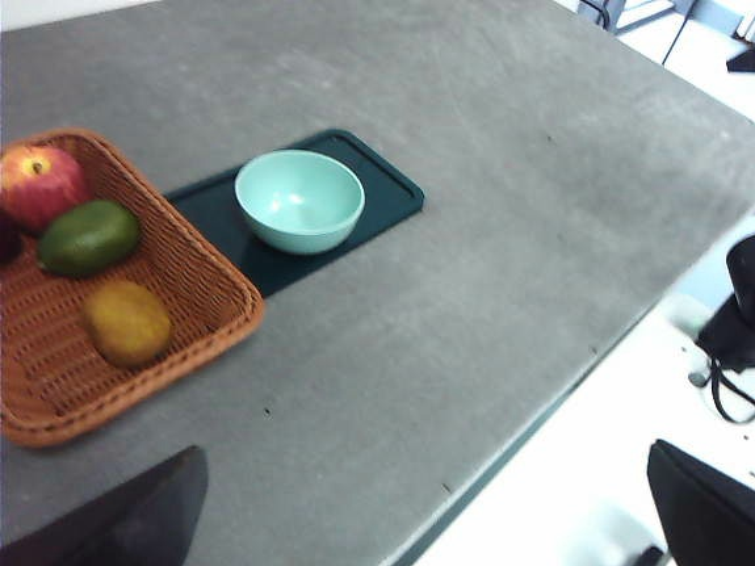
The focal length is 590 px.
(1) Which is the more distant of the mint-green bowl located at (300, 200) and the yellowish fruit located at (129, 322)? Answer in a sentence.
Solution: The mint-green bowl is farther.
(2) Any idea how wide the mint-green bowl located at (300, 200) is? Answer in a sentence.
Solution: My estimate is 12.2 cm.
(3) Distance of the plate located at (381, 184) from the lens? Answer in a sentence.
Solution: It's about 68.9 cm away.
